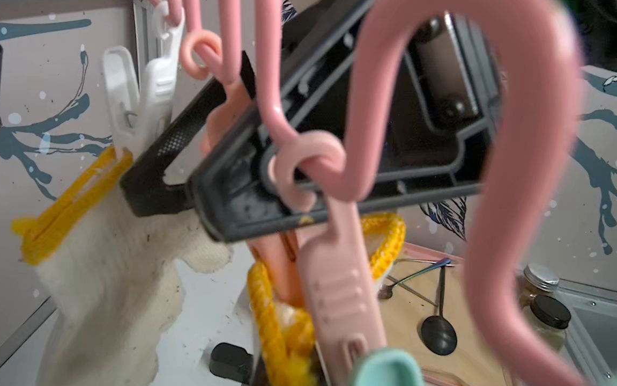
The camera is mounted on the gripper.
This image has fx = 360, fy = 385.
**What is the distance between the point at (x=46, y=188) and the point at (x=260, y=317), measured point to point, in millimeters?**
591

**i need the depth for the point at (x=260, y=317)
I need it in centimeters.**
8.8

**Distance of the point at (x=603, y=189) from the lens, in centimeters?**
65.6

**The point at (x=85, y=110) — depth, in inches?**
22.5

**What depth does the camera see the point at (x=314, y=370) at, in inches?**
3.3

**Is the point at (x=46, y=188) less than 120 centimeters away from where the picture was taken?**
yes

